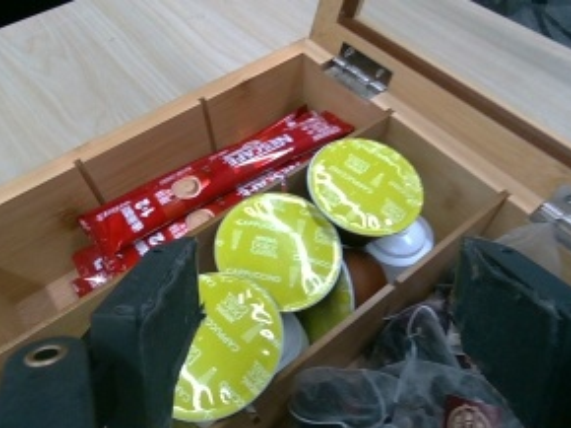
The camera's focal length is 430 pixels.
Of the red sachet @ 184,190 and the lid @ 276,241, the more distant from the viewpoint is the red sachet.
